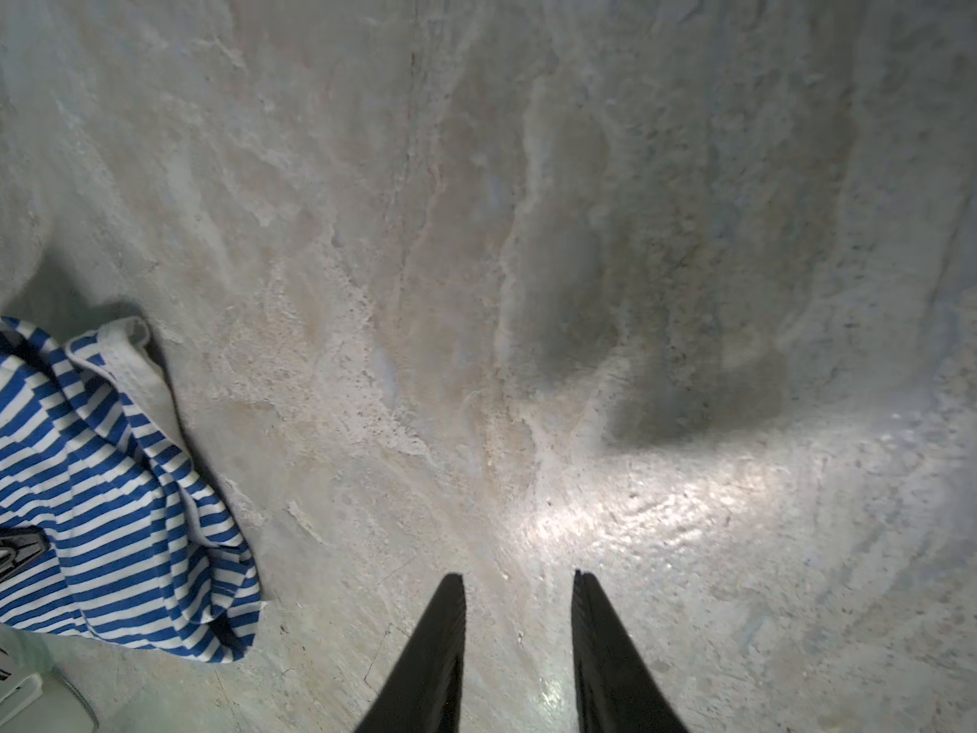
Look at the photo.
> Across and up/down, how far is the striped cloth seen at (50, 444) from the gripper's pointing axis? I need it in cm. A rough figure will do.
Left: 22 centimetres, down: 3 centimetres.
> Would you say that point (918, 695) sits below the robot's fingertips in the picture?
Yes.
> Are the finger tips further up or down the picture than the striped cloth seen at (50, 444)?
Down.
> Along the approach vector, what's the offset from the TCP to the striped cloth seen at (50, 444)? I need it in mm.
Around 97 millimetres.
